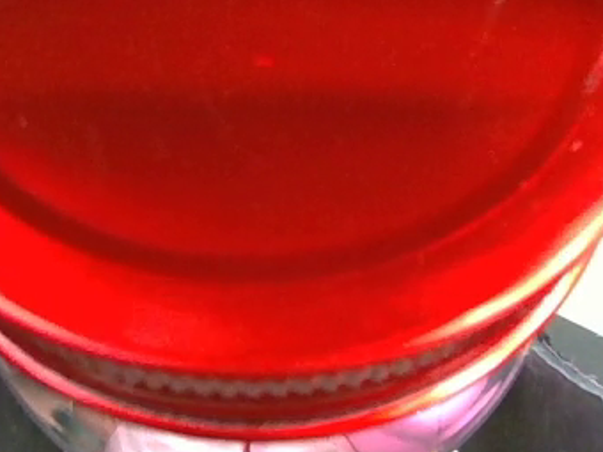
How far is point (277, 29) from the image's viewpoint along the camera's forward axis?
52mm

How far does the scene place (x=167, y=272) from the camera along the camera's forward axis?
0.046 m

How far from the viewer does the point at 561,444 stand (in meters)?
0.088

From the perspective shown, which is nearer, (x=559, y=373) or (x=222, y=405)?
(x=222, y=405)

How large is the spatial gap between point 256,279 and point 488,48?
2.5 cm

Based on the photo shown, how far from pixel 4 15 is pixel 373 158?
0.030m

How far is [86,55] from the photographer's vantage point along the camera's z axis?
5.0cm

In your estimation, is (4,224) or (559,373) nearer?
(4,224)

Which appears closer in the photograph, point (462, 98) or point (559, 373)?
point (462, 98)

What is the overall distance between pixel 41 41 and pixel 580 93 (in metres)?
0.040

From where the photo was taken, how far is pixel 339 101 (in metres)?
0.051

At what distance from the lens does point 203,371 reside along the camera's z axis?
0.147 ft

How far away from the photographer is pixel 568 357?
3.64 inches

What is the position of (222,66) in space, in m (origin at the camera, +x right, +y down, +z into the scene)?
(-0.006, -0.012, 0.051)

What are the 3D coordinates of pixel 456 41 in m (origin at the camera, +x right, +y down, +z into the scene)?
(0.012, -0.014, 0.052)

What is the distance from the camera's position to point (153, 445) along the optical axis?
68 mm

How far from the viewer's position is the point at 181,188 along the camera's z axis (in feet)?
0.157

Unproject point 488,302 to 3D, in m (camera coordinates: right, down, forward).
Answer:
(0.012, 0.005, 0.047)

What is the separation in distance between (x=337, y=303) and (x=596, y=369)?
5.5cm
